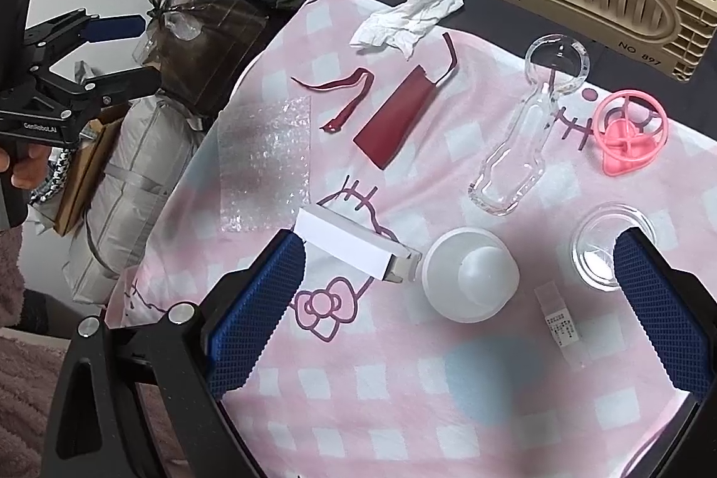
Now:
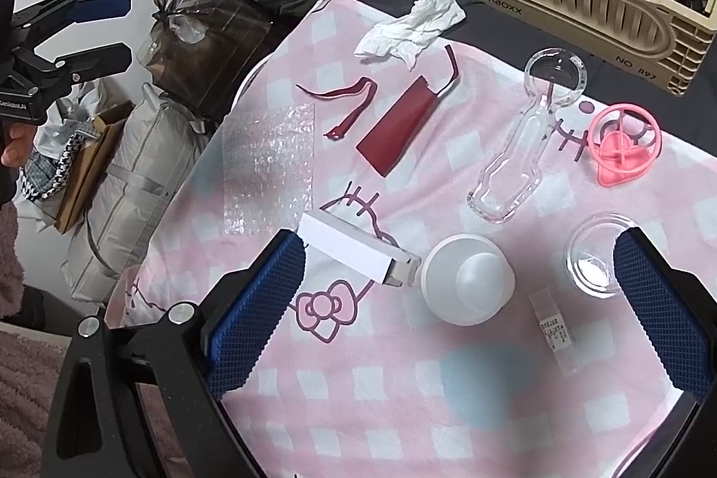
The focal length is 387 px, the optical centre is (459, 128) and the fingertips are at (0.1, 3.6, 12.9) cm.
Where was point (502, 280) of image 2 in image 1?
[506, 274]
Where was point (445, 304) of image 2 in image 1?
[448, 300]
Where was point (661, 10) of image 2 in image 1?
out of view
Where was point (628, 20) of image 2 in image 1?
[631, 4]
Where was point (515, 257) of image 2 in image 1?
[519, 250]
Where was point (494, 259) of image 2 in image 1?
[497, 252]
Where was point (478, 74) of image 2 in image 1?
[478, 62]
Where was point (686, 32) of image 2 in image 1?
[692, 15]
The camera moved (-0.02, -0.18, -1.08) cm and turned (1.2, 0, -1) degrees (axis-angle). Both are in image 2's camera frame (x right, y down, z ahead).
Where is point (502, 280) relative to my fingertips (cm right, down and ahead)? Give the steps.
Same point in image 1: (506, 274)
Lens distortion: small
With the camera's turn undone = (506, 274) rotated by (-1.2, 0, 1) degrees = (504, 284)
Shift in y = 284 - 280 = 4 px, too small to triangulate
Estimated depth ~ 26.0 cm
Right of the camera ~ 3.1 cm
Down from the camera ~ 10.9 cm
From the fingertips = (right, down, depth) - fingertips = (3.1, 10.9, 26.0) - (0.1, 3.6, 12.9) = (3.0, 7.3, 13.1) cm
Is that point where the fingertips would close? no
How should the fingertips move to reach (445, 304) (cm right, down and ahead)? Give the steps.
Same point in image 1: (448, 300)
Lens distortion: small
With the camera's turn undone = (448, 300) rotated by (-1.2, 0, 1) degrees = (445, 310)
Shift in y = 310 - 304 = 6 px, too small to triangulate
Estimated depth ~ 26.9 cm
Right of the camera ~ -1.0 cm
Down from the camera ~ 13.2 cm
From the fingertips = (right, down, depth) - fingertips = (-1.0, 13.2, 26.9) - (0.1, 3.6, 12.9) = (-1.1, 9.6, 14.0) cm
Is that point where the fingertips would close? no
